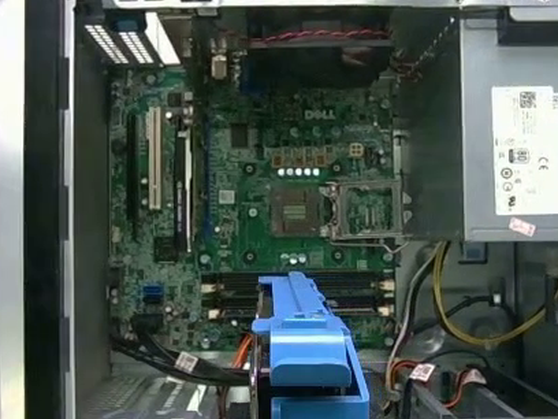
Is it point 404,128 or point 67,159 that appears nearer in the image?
point 67,159

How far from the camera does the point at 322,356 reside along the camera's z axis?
4.65 inches

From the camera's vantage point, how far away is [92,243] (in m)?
0.392

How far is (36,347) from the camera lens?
30.2cm

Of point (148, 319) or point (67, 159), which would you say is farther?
point (148, 319)

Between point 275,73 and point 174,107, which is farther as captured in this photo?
point 174,107

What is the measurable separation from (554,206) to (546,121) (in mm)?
52

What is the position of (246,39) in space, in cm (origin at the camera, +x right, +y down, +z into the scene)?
(-2.0, -10.6, 34.0)

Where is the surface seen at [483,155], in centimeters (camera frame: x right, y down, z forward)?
(12.3, -3.2, 33.0)

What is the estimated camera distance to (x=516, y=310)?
474mm

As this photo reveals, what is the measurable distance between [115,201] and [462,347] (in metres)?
0.321

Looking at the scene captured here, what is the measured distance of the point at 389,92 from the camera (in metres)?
0.474

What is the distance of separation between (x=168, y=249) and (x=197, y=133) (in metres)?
0.108

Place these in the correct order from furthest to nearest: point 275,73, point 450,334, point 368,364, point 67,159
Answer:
point 368,364 → point 450,334 → point 275,73 → point 67,159

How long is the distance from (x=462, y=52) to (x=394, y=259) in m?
0.191

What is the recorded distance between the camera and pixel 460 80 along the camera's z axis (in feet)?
1.097

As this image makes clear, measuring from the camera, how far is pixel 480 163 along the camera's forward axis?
330mm

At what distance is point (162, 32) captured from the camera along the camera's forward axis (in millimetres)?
392

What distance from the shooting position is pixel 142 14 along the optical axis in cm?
33.5

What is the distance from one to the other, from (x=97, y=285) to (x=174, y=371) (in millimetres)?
89

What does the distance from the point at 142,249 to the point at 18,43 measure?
22.3cm

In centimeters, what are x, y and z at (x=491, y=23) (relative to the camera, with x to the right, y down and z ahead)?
(13.0, -11.3, 33.4)

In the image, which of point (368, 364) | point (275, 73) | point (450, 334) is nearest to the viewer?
point (275, 73)
